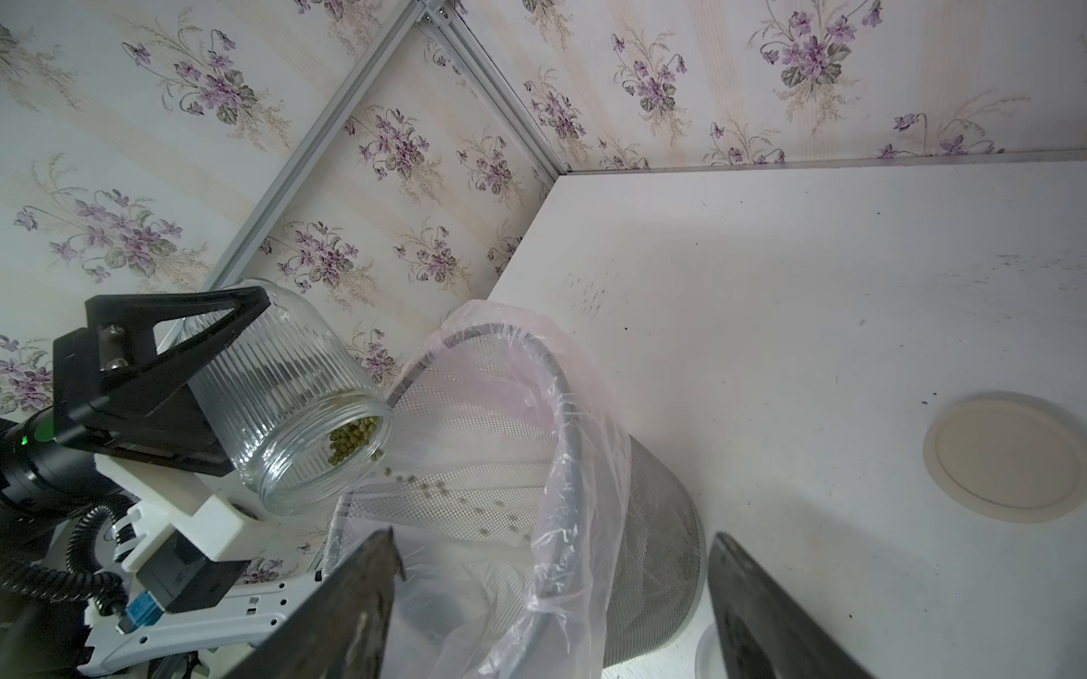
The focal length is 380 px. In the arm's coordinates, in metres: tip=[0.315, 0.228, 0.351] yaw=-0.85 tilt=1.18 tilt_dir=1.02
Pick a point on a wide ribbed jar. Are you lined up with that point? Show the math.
Wide ribbed jar: at (289, 399)
Spot straight below the gripper: (786, 608)
Offset right in the picture ~ -0.171 m
Offset up in the picture ~ 0.082 m
Picture right, in the arm's axes = (cos(yaw), sin(yaw)) = (cos(-0.85), sin(-0.85)) = (0.660, -0.751)
Picture up, in the arm's axes = (-sin(yaw), cos(yaw)) = (0.751, 0.660)
Move = offset right * picture right + offset up * picture up = -0.171 * (0.660, -0.751) + 0.082 * (0.751, 0.660) = (-0.051, 0.183) m
Target = tip + move = (0.315, 0.228) + (-0.051, 0.183) = (0.264, 0.411) m
Length of the move = sqrt((-0.051)**2 + 0.183**2) = 0.190 m
Lined up (within 0.02 m)? 0.190 >= 0.02, so no
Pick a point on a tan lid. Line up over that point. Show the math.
Tan lid: at (971, 463)
Spot straight below the gripper: (786, 608)
Offset right in the picture ~ 0.157 m
Offset up in the picture ~ 0.086 m
Picture right, in the arm's axes = (cos(yaw), sin(yaw)) = (cos(-0.85), sin(-0.85)) = (0.660, -0.751)
Picture up, in the arm's axes = (-sin(yaw), cos(yaw)) = (0.751, 0.660)
Move = offset right * picture right + offset up * picture up = 0.157 * (0.660, -0.751) + 0.086 * (0.751, 0.660) = (0.168, -0.061) m
Target = tip + move = (0.315, 0.228) + (0.168, -0.061) = (0.483, 0.167) m
Length of the move = sqrt(0.168**2 + (-0.061)**2) = 0.179 m
Lined up before the move (within 0.02 m)? 0.179 >= 0.02, so no
